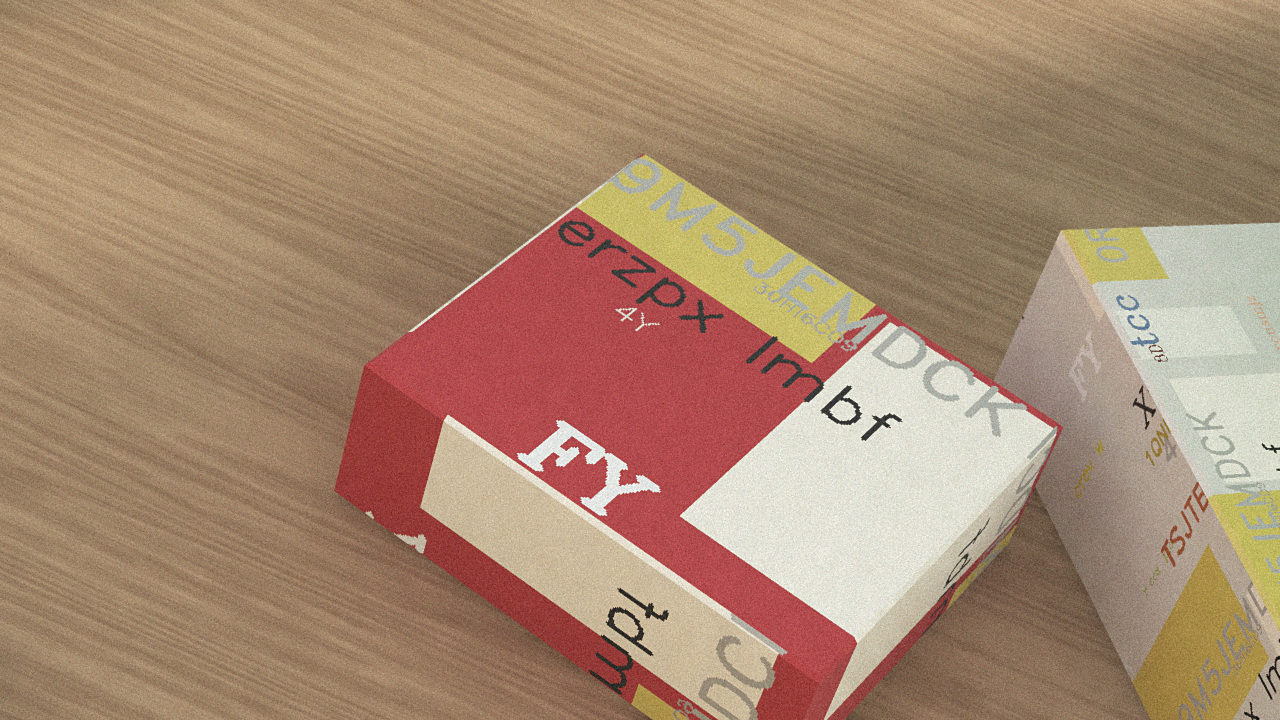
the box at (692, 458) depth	45 cm
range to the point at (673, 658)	44 cm
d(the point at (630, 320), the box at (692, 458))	3 cm
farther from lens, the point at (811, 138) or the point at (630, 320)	the point at (811, 138)
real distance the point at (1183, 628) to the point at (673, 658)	8 cm
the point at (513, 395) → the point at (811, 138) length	13 cm
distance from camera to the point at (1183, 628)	46 cm
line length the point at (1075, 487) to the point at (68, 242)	17 cm
